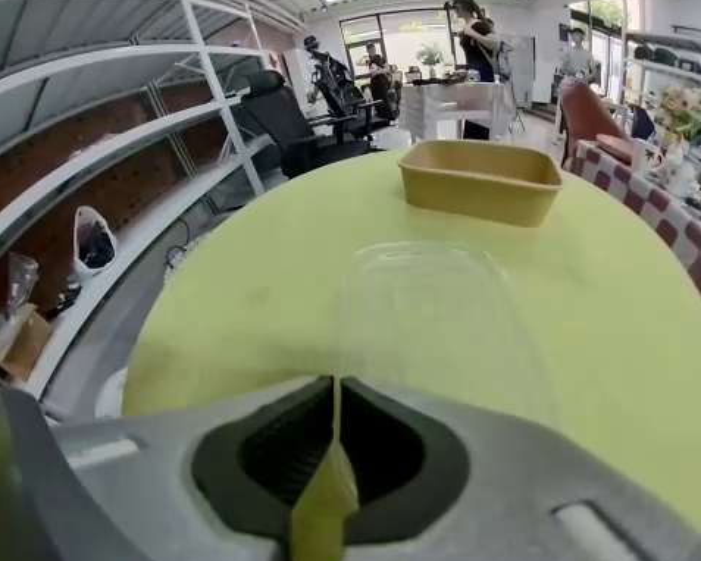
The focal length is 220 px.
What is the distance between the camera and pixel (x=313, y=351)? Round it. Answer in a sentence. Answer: From the viewpoint of this photo, pixel (x=313, y=351) is 15 cm away.
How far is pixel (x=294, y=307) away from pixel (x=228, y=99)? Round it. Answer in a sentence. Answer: Pixel (x=294, y=307) and pixel (x=228, y=99) are 191 cm apart.
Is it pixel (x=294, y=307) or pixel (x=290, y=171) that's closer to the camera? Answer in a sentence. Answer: In the depth comparison of pixel (x=294, y=307) and pixel (x=290, y=171), the closer one is pixel (x=294, y=307).
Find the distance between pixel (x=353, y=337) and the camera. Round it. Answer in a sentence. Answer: From where the picture was taken, pixel (x=353, y=337) is about 15 cm away.
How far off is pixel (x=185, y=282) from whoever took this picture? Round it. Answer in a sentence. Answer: Relative to the camera, pixel (x=185, y=282) sits at a depth of 23 cm.
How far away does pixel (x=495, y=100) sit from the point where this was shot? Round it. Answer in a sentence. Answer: By my estimate, pixel (x=495, y=100) is 121 cm from the camera.
